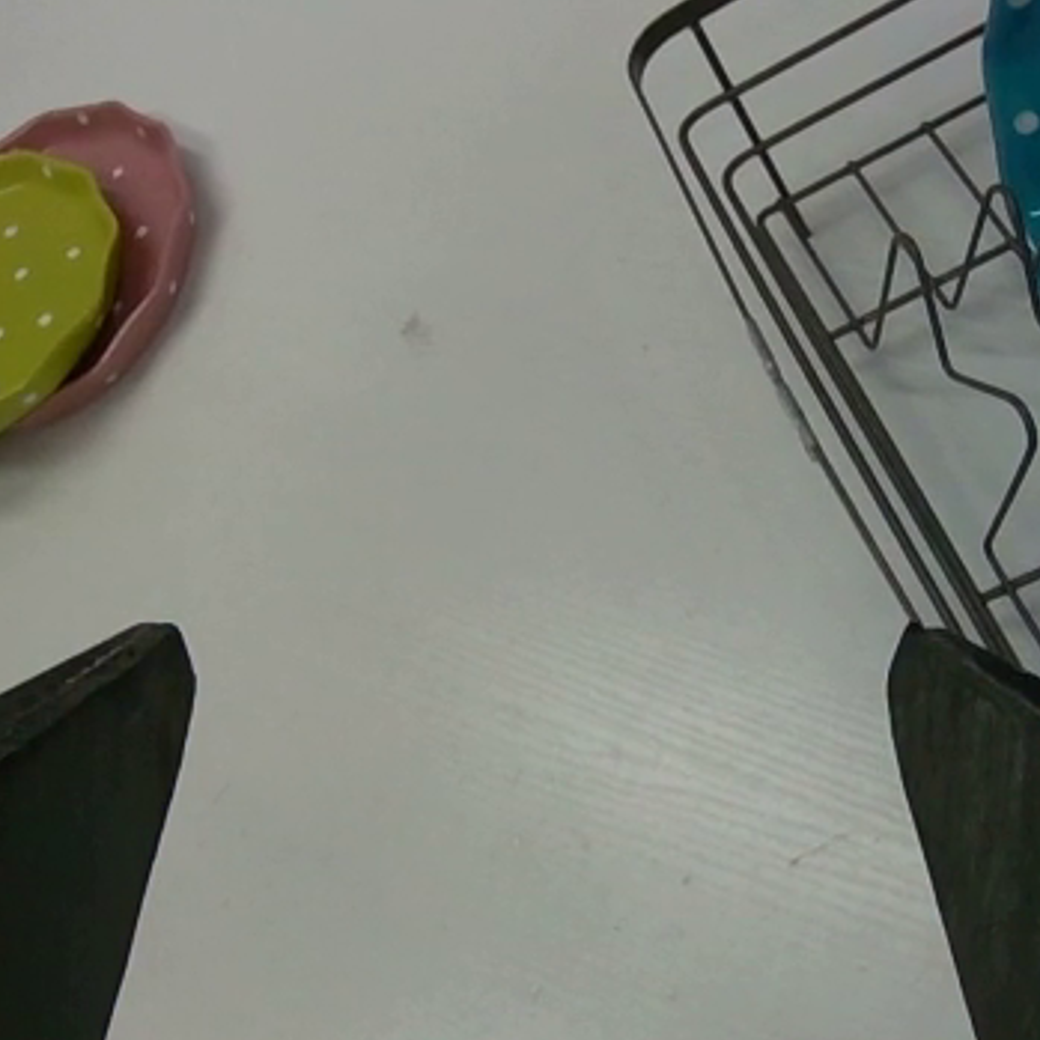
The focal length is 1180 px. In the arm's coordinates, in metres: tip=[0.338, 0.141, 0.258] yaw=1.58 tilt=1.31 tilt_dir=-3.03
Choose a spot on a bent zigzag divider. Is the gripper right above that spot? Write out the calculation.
Bent zigzag divider: at (1017, 412)
Going straight down, the gripper lands at: (835, 878)
Offset right in the image ~ 0.077 m
Offset up in the image ~ 0.149 m
Image right, in the arm's axes = (cos(yaw), sin(yaw)) = (cos(1.58), sin(1.58)) = (-0.009, 1.000)
Image up, in the arm's axes = (-sin(yaw), cos(yaw)) = (-1.000, -0.009)
Move = offset right * image right + offset up * image up = 0.077 * (-0.009, 1.000) + 0.149 * (-1.000, -0.009) = (-0.150, 0.076) m
Target = tip + move = (0.338, 0.141) + (-0.150, 0.076) = (0.188, 0.217) m
Distance to move = sqrt((-0.150)**2 + 0.076**2) = 0.168 m
Lined up (within 0.02 m)? 0.168 >= 0.02, so no
